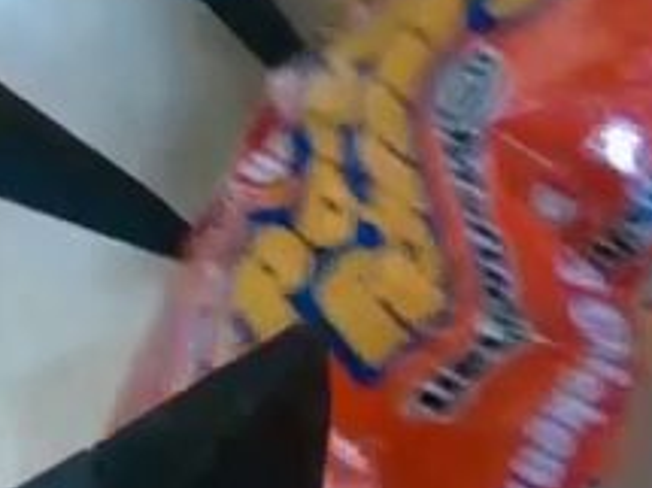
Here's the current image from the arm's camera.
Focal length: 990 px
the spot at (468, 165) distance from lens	12.7 cm
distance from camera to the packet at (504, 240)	12.3 cm
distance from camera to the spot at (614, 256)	11.7 cm
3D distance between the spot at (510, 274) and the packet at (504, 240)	0.4 cm
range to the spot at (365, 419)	13.3 cm
